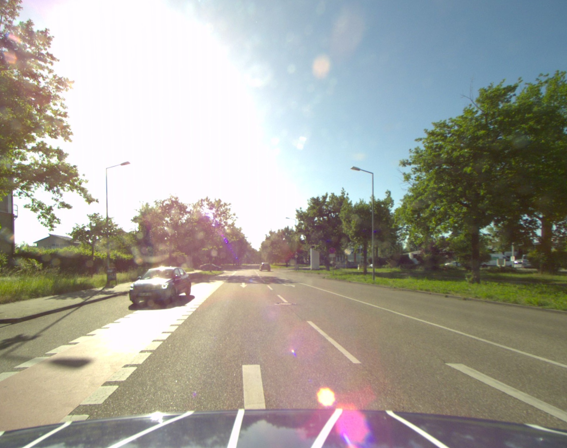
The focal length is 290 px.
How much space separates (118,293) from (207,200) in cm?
2625

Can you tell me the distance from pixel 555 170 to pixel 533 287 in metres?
5.82

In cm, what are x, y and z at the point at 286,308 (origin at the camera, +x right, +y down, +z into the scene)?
(4, 294, 976)

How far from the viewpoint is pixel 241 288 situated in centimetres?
1764

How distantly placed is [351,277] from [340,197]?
48.6ft

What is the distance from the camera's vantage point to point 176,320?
26.4 feet

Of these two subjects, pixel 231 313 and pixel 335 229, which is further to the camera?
pixel 335 229

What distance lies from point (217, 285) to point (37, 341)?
1451 centimetres

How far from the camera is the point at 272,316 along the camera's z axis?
849 centimetres

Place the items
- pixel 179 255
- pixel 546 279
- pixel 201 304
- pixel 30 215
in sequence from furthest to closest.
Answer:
pixel 179 255 > pixel 546 279 > pixel 30 215 > pixel 201 304

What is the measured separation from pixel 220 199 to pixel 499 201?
3341 cm

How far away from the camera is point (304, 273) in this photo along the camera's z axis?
37.7 metres

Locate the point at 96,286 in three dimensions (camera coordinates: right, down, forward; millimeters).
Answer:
(-12001, 3906, 16474)

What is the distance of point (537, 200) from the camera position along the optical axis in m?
14.0

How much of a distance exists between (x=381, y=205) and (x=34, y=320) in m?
26.1

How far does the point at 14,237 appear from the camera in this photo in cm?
2219

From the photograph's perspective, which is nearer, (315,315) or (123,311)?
(315,315)

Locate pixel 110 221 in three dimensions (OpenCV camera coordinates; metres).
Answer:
(-13.84, -0.30, 21.45)

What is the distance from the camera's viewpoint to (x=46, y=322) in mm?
7575

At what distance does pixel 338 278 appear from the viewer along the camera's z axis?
27.3 metres

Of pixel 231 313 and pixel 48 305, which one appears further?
pixel 48 305

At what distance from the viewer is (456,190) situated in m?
14.5

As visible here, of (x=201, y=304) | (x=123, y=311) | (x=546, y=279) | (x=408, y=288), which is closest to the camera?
(x=123, y=311)
